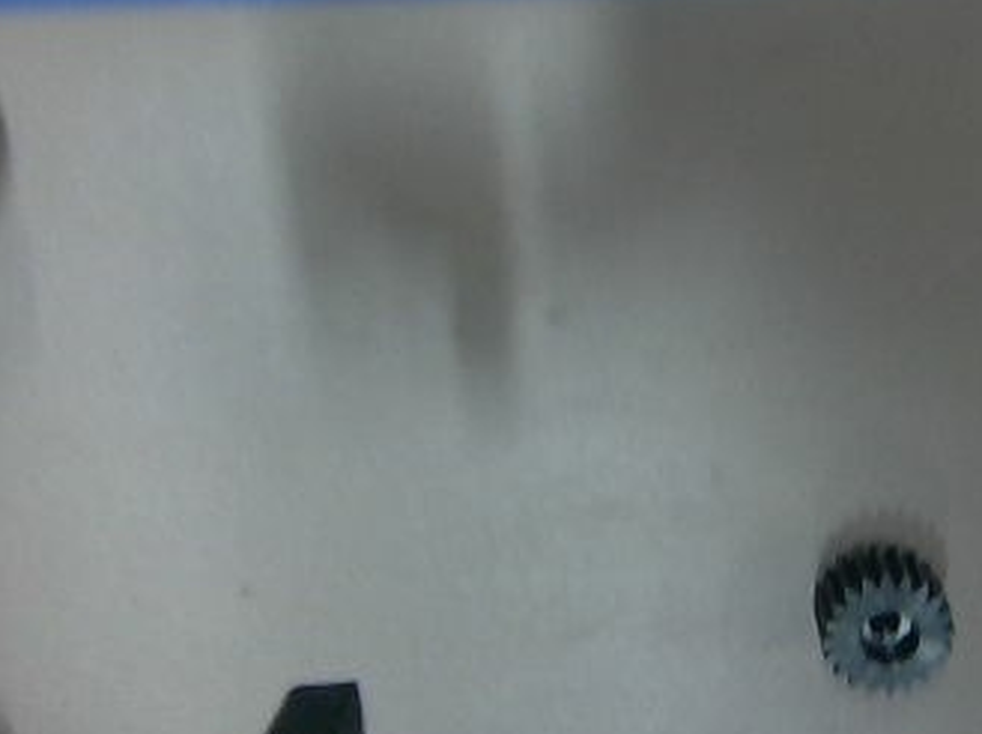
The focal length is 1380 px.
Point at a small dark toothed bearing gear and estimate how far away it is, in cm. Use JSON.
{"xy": [884, 622], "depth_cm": 22.7}
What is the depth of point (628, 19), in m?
0.204
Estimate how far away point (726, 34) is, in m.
0.205
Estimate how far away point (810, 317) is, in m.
0.217
